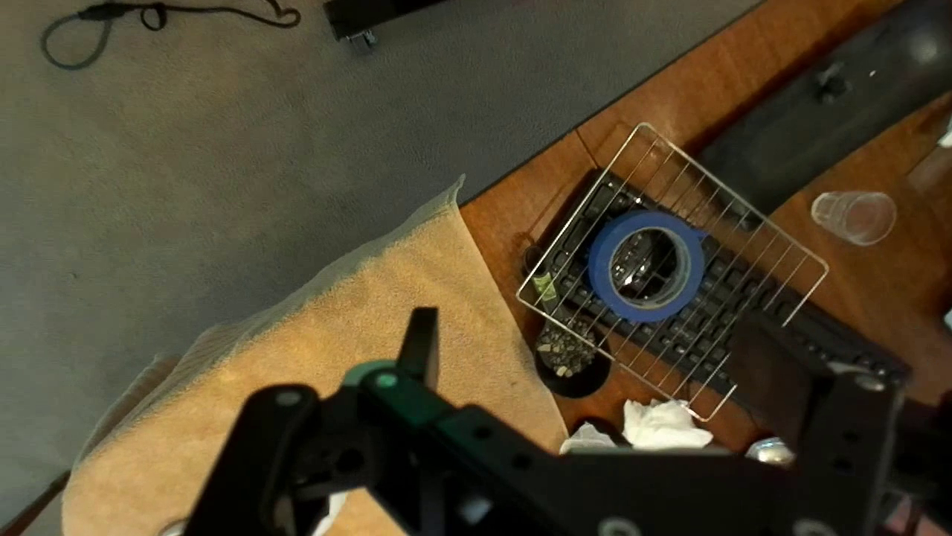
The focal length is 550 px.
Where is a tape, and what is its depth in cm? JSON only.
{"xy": [649, 310], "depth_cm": 52.6}
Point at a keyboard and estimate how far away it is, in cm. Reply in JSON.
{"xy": [689, 339], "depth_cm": 58.5}
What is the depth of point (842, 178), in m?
0.560
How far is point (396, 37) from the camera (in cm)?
125.6
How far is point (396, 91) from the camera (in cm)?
128.7
